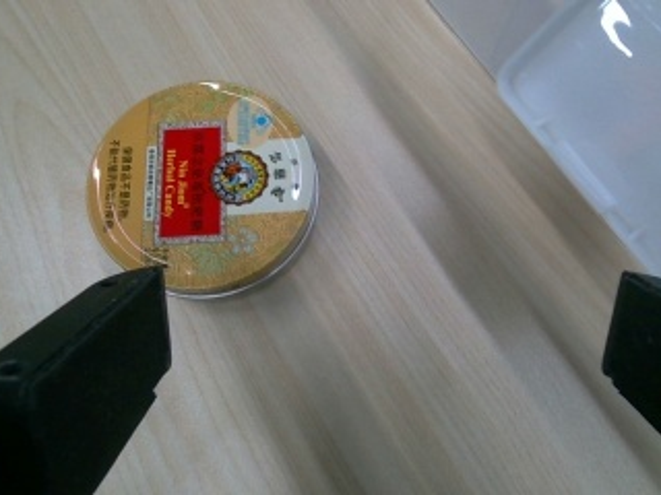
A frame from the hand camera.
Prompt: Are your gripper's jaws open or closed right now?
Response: They are open.

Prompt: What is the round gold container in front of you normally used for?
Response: It is used for holding herbal candy.

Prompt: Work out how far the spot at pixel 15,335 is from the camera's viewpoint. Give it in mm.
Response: Roughly 149 mm from the viewpoint.

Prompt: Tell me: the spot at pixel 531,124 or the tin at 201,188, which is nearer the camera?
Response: That's the spot at pixel 531,124.

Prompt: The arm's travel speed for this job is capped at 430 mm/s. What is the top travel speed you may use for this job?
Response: 430 mm/s.

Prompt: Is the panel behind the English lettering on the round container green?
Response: No, that panel is red.

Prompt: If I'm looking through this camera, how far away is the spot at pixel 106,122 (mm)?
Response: 171 mm.

